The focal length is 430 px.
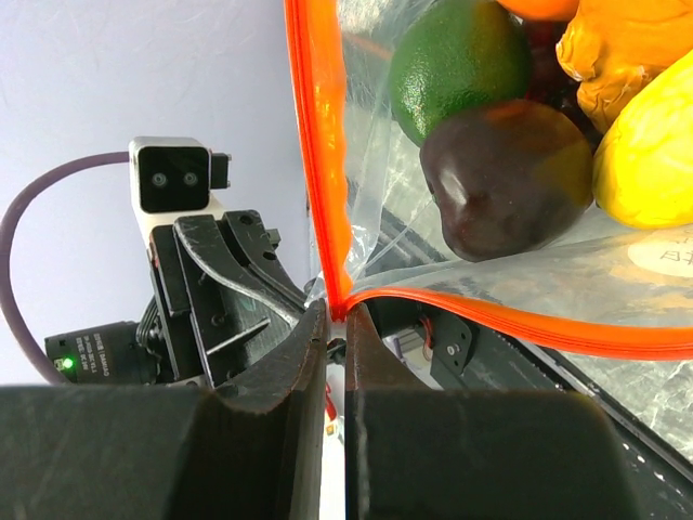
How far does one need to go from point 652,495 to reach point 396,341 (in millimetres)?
293

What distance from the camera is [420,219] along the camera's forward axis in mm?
463

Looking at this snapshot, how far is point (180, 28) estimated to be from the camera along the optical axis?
1.626ft

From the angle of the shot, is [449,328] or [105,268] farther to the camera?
[105,268]

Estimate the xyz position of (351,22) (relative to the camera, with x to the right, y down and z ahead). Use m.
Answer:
(-0.004, -0.249, 0.447)

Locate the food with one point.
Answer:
(504, 179)

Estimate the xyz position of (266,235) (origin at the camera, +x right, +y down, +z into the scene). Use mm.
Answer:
(-51, -13, 248)

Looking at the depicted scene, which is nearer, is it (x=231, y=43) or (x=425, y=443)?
(x=425, y=443)

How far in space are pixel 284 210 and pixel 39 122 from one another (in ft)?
1.117

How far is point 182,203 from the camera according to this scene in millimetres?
258

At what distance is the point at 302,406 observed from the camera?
0.065 meters

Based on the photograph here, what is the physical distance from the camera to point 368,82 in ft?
1.510

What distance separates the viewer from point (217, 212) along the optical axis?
0.898 ft

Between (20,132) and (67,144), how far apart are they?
1.79 inches

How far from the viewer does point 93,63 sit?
0.475m

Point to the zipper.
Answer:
[321, 163]

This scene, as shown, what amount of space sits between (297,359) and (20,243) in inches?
24.64

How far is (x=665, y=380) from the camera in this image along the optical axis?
0.271 metres

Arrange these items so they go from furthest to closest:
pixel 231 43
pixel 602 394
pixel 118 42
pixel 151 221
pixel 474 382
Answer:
pixel 231 43, pixel 118 42, pixel 474 382, pixel 602 394, pixel 151 221
